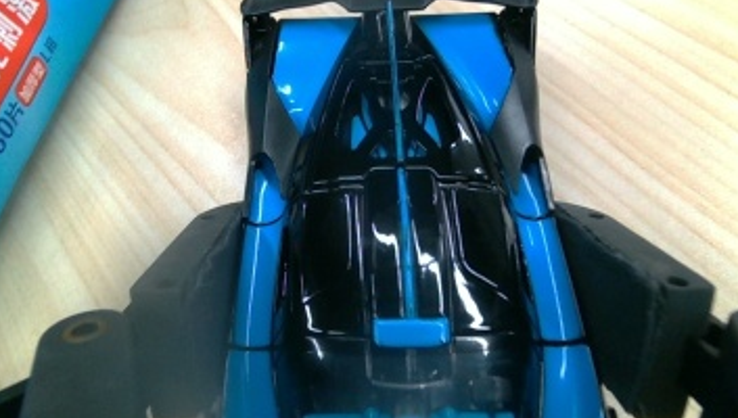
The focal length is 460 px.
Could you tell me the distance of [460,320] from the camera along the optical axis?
0.074 meters

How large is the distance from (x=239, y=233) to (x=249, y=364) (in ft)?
0.077

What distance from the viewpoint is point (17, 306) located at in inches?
4.18

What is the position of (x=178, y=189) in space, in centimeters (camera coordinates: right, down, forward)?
(-5.1, -0.5, 12.0)

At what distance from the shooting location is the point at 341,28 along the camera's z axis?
3.66 inches

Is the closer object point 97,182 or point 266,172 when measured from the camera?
point 266,172

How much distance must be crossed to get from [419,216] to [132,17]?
0.133 metres

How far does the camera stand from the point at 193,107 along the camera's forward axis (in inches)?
5.22

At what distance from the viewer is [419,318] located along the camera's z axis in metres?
0.072

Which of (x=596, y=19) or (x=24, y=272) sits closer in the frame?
(x=24, y=272)

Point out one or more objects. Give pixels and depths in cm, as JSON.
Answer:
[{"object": "toy car", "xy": [404, 237], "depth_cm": 7.7}]

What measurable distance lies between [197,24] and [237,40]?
17 mm

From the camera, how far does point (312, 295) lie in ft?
0.251

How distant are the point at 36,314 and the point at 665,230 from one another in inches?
6.03

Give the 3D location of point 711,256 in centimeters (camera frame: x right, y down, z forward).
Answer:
(8.1, 1.1, 11.0)

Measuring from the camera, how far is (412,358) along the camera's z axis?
2.83 inches

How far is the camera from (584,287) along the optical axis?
0.252 ft

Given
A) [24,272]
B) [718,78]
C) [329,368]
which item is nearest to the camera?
[329,368]
